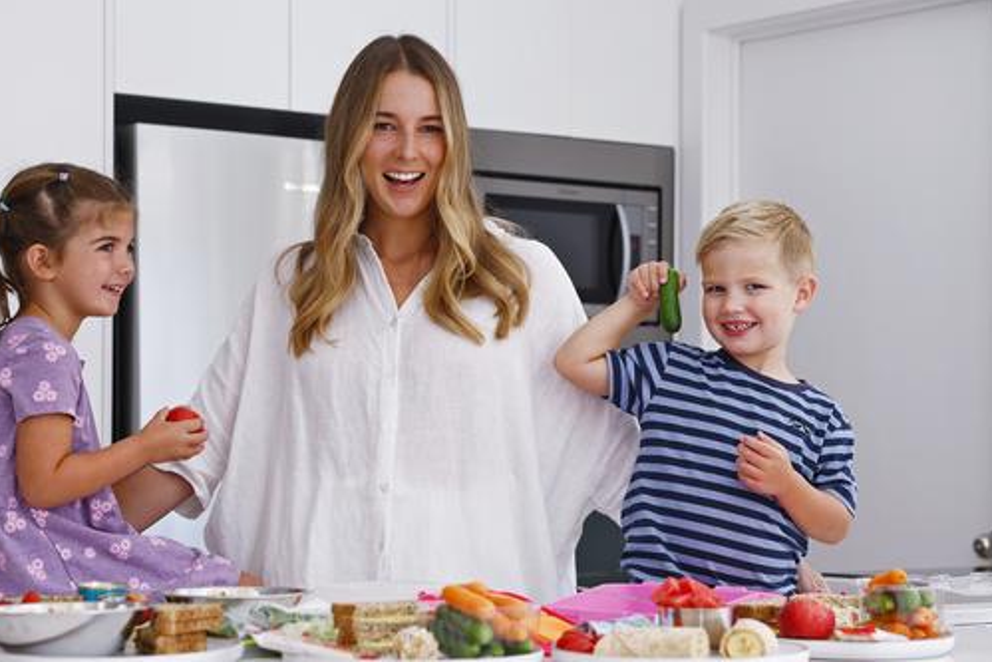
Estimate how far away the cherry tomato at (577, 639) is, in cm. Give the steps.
Edge pixels: (558, 639), (597, 643)
Actual span ≈ 3.2 cm
Span in the image = √((597 - 558)² + (643 - 639)²) = 39 px
Focal length ≈ 1840 px
Distance = focal length · actual span / span in the image = 1840 · 3.2 / 39 = 151.0 cm
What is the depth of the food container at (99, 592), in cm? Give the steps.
Edge pixels: (76, 591), (129, 592)
Actual span ≈ 4.4 cm
Span in the image = √((129 - 76)² + (592 - 591)²) = 53 px
Distance = focal length · actual span / span in the image = 1840 · 4.4 / 53 = 152.8 cm
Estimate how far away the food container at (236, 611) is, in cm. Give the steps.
Edge pixels: (165, 597), (300, 603)
Actual span ≈ 12.1 cm
Span in the image = √((300 - 165)² + (603 - 597)²) = 135 px
Distance = focal length · actual span / span in the image = 1840 · 12.1 / 135 = 164.9 cm
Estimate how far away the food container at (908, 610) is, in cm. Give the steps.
Edge pixels: (864, 610), (939, 610)
Actual span ≈ 6.4 cm
Span in the image = 939 - 864 = 75 px
Distance = focal length · actual span / span in the image = 1840 · 6.4 / 75 = 157.0 cm
